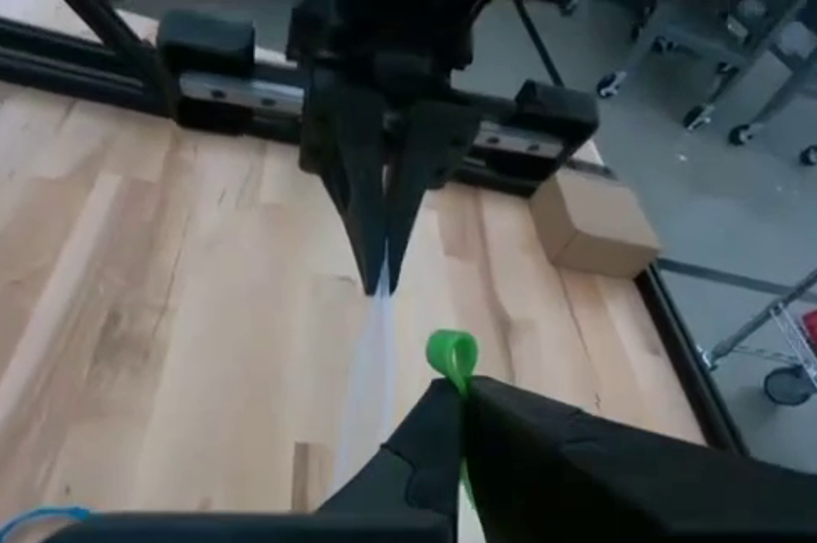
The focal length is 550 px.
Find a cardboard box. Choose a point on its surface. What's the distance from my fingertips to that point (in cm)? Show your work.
Where the fingertips would meet: pixel (460, 398), depth ~ 10.9 cm
Cardboard box: pixel (596, 233), depth ~ 54.4 cm
Forward = object depth - fingertip depth = 54.4 - 10.9 = 43.5 cm
Right of the fingertips ~ 17.9 cm
Down from the fingertips ~ -9.0 cm
Total distance = sqrt(forward**2 + right**2 + down**2) = sqrt(43.5**2 + 17.9**2 + (-9.0)**2) = 47.9 cm
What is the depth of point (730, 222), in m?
2.464
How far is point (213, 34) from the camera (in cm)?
20.0
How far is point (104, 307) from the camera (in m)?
0.376
